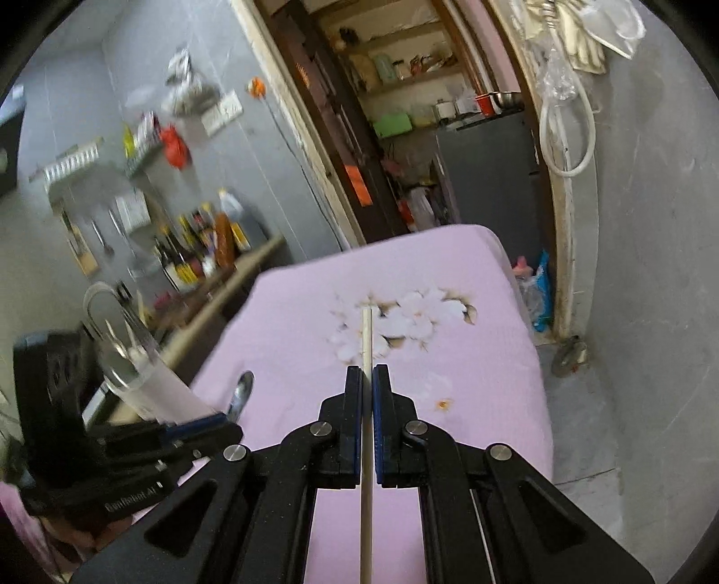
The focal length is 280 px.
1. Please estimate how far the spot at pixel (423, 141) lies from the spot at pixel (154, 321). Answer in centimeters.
187.6 cm
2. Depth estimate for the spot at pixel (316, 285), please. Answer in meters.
0.485 m
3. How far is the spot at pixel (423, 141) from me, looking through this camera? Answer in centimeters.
165.3 cm
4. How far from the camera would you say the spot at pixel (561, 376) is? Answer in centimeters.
84.0 cm
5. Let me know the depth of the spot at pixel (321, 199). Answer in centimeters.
82.3 cm
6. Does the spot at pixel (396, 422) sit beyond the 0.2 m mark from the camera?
no
